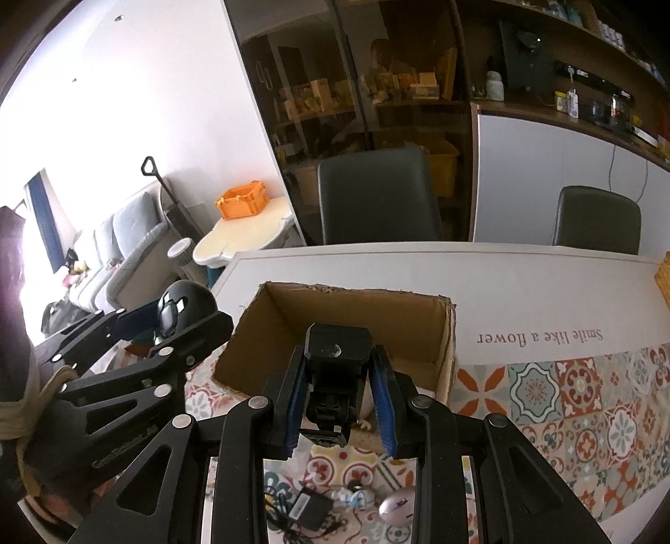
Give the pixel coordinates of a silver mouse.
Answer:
(395, 508)

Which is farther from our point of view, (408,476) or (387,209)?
(387,209)

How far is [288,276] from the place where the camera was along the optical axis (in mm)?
575

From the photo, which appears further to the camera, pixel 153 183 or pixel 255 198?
pixel 153 183

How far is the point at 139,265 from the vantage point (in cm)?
143.5

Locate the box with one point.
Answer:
(447, 368)

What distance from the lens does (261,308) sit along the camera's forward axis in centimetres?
32.3

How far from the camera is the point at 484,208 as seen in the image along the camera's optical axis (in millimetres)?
870

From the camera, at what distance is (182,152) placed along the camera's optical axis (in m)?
1.42

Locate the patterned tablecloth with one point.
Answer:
(586, 397)

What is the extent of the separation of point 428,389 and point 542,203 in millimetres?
940

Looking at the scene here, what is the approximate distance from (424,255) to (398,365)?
0.879 feet

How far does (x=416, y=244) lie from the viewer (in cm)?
55.7

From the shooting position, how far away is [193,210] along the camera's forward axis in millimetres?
1778

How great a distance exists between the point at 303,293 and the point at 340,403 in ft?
0.71

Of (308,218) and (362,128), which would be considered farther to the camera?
(308,218)

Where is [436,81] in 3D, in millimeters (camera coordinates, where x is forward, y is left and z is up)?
(727, -388, 822)

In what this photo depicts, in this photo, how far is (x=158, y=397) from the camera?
7.2 cm

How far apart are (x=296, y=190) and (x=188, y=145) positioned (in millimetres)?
995

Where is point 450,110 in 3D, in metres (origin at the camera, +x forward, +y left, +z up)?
(0.786, -0.450, 0.717)
